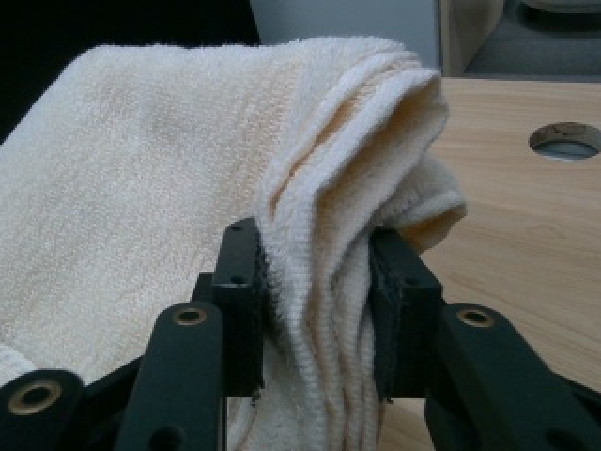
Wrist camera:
Prompt: what is distance of the spot at (508, 72) to the camera
1) 1.00 metres
2) 1.45 metres
Response: 2)

Prompt: what is distance of the spot at (560, 348) to the camera
1) 0.22 metres
2) 0.11 metres
3) 0.05 metres
4) 0.45 metres
Response: 1)

Prompt: what is distance of the spot at (532, 61) to the camera
1) 2.97 metres
2) 1.46 metres
3) 6.07 metres
Response: 2)

Prompt: what is distance of the spot at (412, 269) to the camera
1) 0.05 metres
2) 0.08 metres
3) 0.13 metres
4) 0.22 metres
Response: 2)

